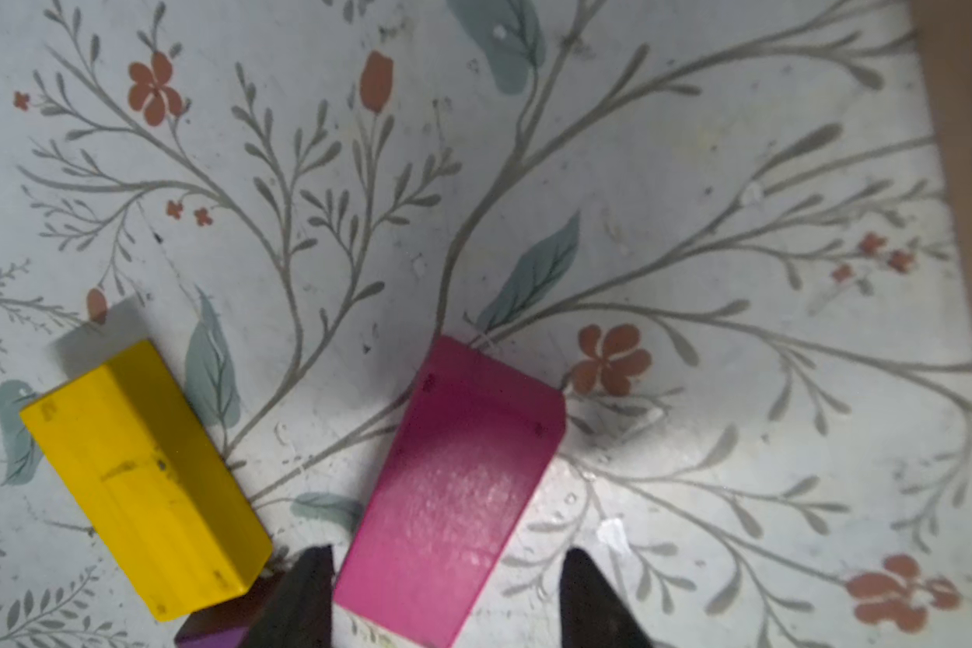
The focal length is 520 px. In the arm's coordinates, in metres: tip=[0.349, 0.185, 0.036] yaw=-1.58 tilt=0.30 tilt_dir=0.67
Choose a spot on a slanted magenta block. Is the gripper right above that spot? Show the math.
Slanted magenta block: at (454, 485)
Going straight down, the gripper lands at: (462, 540)
Error right in the image ≈ -0.002 m
Error up in the image ≈ 0.011 m
Image right, in the arm's axes = (cos(yaw), sin(yaw)) = (cos(-1.58), sin(-1.58)) = (-0.009, -1.000)
Image up, in the arm's axes = (-sin(yaw), cos(yaw)) = (1.000, -0.009)
Move = error right × image right + error up × image up = -0.002 × (-0.009, -1.000) + 0.011 × (1.000, -0.009) = (0.011, 0.002) m
Target = tip + move = (0.349, 0.185) + (0.011, 0.002) = (0.360, 0.187) m
Length of the move = √(0.011² + 0.002²) = 0.011 m
Lined up (within 0.02 m)? 0.011 < 0.02, so yes
